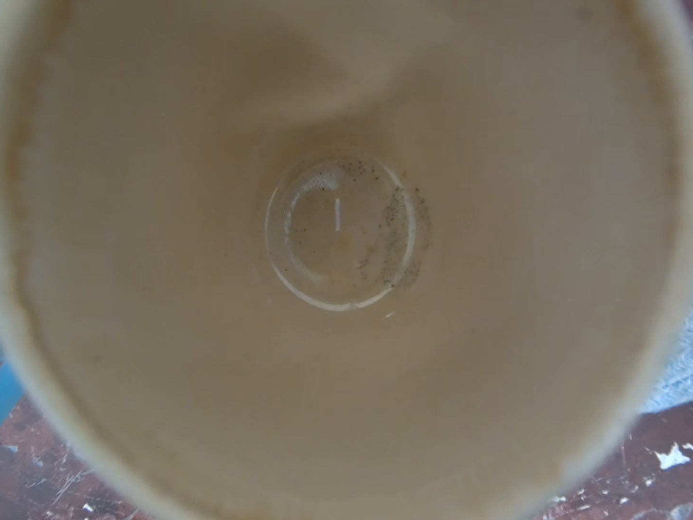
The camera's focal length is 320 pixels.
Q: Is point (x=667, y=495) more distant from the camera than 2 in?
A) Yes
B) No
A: A
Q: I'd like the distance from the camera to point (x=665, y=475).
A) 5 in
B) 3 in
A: A
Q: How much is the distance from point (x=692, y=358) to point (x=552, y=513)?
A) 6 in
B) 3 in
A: B
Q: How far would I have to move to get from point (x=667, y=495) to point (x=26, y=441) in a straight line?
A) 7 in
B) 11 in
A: B
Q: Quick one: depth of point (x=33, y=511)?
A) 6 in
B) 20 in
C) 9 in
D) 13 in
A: A
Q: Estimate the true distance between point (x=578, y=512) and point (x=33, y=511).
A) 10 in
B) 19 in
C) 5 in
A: A
